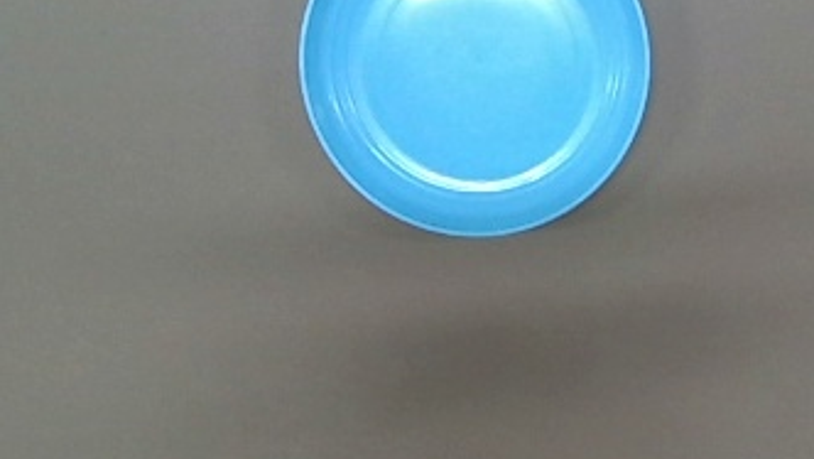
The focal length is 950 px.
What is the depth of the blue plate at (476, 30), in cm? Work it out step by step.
True span ≈ 19.8 cm
Opposite edges: (300, 61), (648, 61)
Apparent span = 648 − 300 = 348 px
Depth = focal length × true span / apparent span = 950 × 19.8 / 348 = 54.1 cm
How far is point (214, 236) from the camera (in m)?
0.573
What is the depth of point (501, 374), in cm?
59.2
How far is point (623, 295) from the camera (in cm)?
58.5
